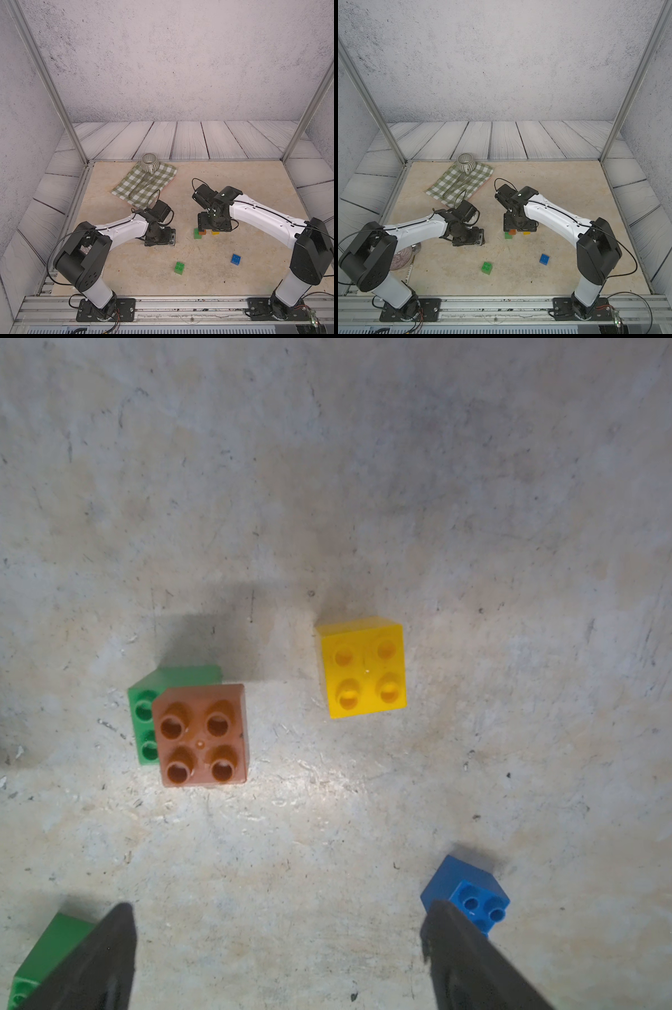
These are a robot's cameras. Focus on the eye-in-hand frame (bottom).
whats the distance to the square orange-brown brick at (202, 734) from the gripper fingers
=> 6.3 cm
